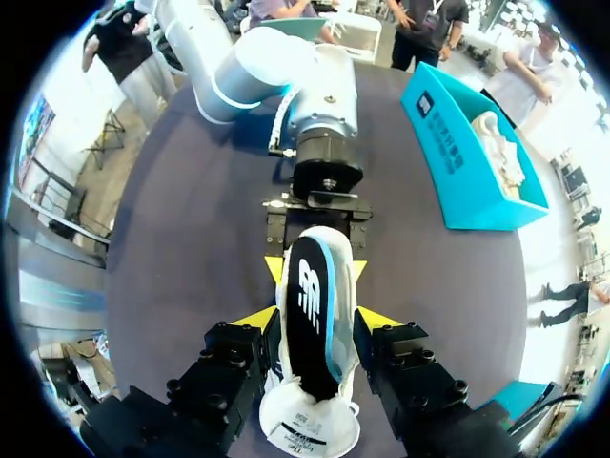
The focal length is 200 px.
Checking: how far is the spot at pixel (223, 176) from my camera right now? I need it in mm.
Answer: The spot at pixel (223, 176) sits about 294 mm away.
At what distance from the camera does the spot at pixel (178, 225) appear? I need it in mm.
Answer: That's 262 mm.
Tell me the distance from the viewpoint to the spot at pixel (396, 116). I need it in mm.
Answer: Roughly 391 mm.
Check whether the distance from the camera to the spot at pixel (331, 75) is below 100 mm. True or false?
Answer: False.
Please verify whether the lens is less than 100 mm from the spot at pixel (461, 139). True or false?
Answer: False.
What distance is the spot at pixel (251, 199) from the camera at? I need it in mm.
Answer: Estimated at 288 mm.
